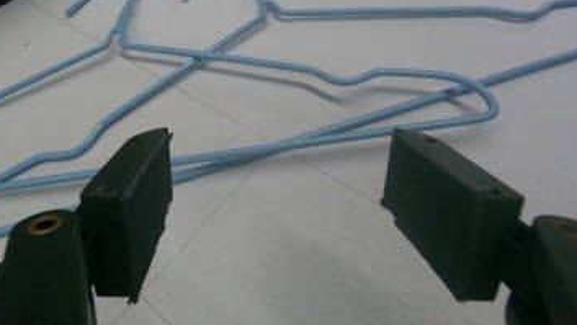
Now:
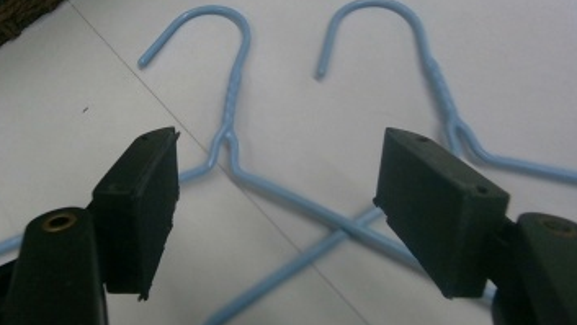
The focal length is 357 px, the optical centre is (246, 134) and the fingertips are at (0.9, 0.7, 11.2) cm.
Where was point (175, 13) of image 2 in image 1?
out of view
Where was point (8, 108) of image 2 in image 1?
out of view
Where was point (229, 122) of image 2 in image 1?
[122, 27]
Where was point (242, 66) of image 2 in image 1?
[134, 3]
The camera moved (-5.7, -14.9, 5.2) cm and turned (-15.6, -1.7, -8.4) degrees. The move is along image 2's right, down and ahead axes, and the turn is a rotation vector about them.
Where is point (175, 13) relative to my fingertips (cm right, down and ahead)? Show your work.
Same point in image 1: out of view, so can't triangulate
Estimated depth ≈ 20.7 cm
Right of the camera = (x − centre x) × depth ÷ focal length = (175 − 246) × 20.7 ÷ 357 = -4.1 cm
Down from the camera = (y − centre y) × depth ÷ focal length = (13 − 134) × 20.7 ÷ 357 = -7.0 cm
Offset = (right, down, depth) − fingertips = (-4.1, -7.0, 20.7) − (0.9, 0.7, 11.2) = (-5.0, -7.7, 9.5) cm
Between the fingers? no
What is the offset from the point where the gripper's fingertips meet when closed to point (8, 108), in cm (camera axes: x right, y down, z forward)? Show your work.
Same point in image 1: out of view, so can't triangulate
Estimated depth ≈ 19.3 cm
Right of the camera = (x − centre x) × depth ÷ focal length = (8 − 246) × 19.3 ÷ 357 = -12.9 cm
Down from the camera = (y − centre y) × depth ÷ focal length = (108 − 134) × 19.3 ÷ 357 = -1.4 cm
Offset = (right, down, depth) − fingertips = (-12.9, -1.4, 19.3) − (0.9, 0.7, 11.2) = (-13.8, -2.1, 8.1) cm
Between the fingers? no
